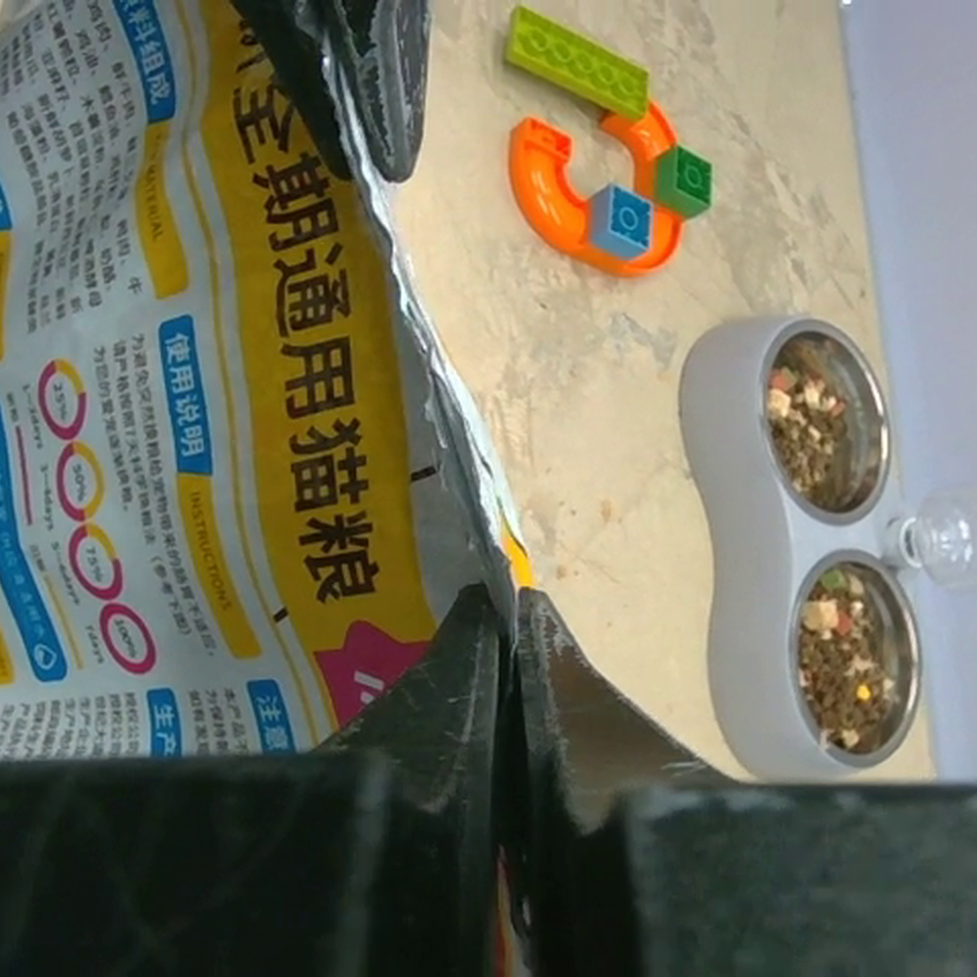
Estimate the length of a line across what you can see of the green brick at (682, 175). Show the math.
Real span ≈ 4.1 cm
Opposite edges: (682, 149), (682, 216)
Apparent span = 216 - 149 = 67 px
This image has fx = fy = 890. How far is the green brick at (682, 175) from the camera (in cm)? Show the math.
Depth = focal length · real span / apparent span = 890 · 4.1 / 67 = 54.5 cm
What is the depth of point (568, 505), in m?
0.501
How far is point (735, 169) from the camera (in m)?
0.630
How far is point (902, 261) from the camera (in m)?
0.718
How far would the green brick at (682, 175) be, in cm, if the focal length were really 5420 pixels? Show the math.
Depth = focal length · real span / apparent span = 5420 · 4.1 / 67 = 331.7 cm
